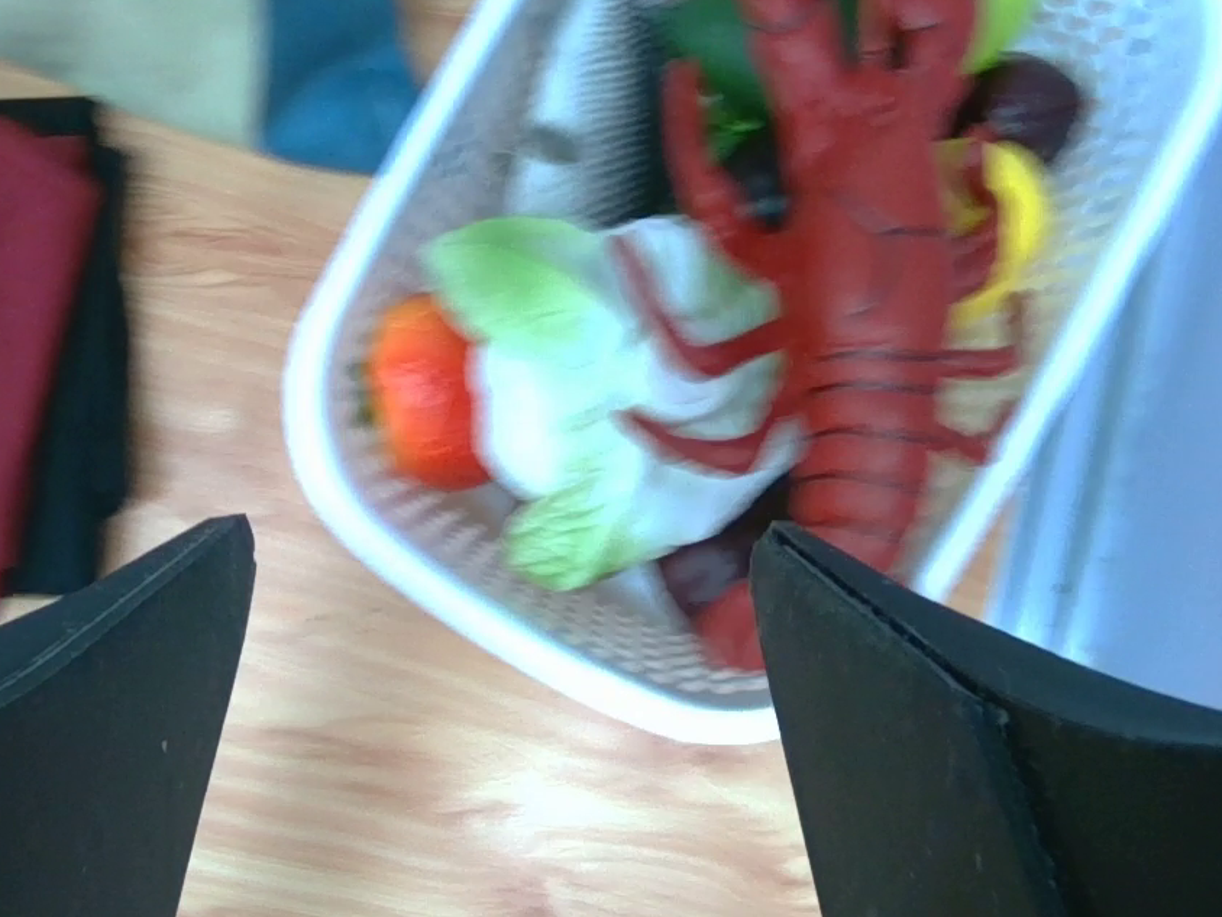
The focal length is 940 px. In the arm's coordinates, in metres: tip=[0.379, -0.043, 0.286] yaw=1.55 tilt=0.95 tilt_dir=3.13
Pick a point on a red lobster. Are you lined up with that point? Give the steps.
Red lobster: at (862, 261)
Spot straight below the gripper: (515, 516)
Offset right in the image ~ 0.102 m
Offset up in the image ~ 0.074 m
Image right, in the arm's axes = (cos(yaw), sin(yaw)) = (cos(1.55), sin(1.55)) = (0.021, 1.000)
Image up, in the arm's axes = (-sin(yaw), cos(yaw)) = (-1.000, 0.021)
Move = offset right * image right + offset up * image up = 0.102 * (0.021, 1.000) + 0.074 * (-1.000, 0.021) = (-0.072, 0.104) m
New position = tip + move = (0.379, -0.043) + (-0.072, 0.104) = (0.307, 0.061) m
Length of the move = sqrt((-0.072)**2 + 0.104**2) = 0.126 m
Lined up (within 0.02 m)? 0.126 >= 0.02, so no
